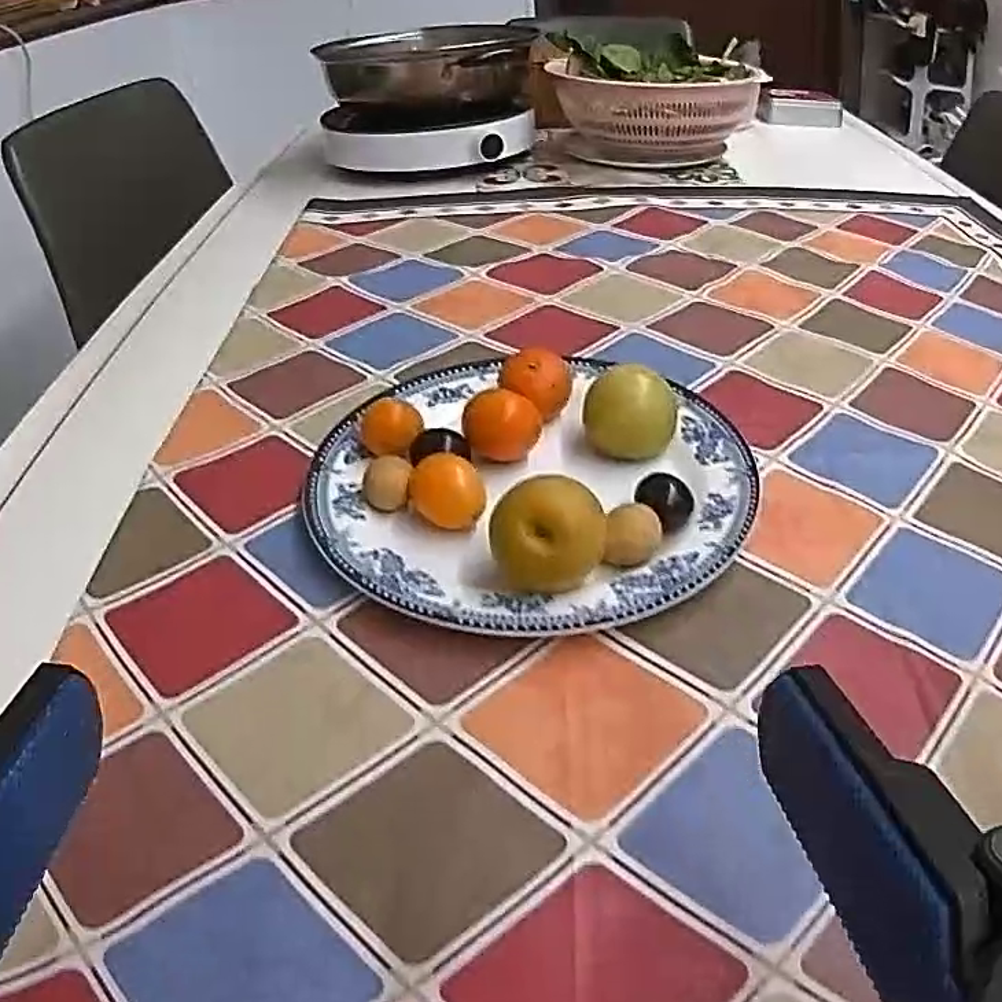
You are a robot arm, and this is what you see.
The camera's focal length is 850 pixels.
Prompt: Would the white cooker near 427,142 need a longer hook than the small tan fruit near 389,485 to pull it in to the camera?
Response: yes

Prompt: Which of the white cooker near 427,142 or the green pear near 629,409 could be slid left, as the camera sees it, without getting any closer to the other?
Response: the white cooker

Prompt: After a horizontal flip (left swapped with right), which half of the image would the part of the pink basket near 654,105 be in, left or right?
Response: left

